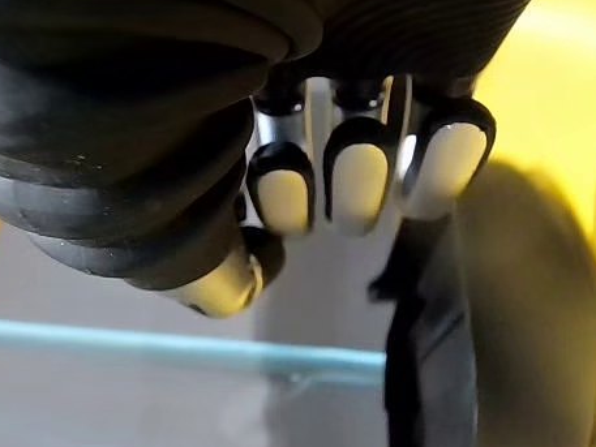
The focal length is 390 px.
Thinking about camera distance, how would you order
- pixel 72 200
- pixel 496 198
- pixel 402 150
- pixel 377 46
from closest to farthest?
pixel 72 200 → pixel 377 46 → pixel 402 150 → pixel 496 198

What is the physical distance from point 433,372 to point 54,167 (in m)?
0.156

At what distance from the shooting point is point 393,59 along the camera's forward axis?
90 millimetres

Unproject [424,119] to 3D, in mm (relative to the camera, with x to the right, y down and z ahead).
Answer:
(34, -28, 108)

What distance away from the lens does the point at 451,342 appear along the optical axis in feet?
0.482

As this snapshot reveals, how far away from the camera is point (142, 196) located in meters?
0.061

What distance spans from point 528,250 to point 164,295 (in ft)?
0.443

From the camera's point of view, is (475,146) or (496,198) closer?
(475,146)

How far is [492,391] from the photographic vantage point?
122 millimetres

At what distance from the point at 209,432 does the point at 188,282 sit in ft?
2.220

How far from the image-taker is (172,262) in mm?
80

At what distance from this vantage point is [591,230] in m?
0.173

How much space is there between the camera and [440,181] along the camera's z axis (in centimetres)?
12.1

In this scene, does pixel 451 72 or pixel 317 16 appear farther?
pixel 451 72

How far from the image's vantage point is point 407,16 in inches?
2.99

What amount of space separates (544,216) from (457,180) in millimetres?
72

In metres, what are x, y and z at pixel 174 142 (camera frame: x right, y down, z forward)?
(-0.019, -0.012, 0.060)

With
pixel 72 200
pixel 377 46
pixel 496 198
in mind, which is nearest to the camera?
pixel 72 200

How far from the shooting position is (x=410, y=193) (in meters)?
0.126

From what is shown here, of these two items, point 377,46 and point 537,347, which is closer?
point 377,46

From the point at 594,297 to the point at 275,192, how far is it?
0.134m

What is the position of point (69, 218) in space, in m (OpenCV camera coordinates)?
(-0.035, -0.001, 0.060)

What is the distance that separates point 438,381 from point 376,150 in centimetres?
10.4
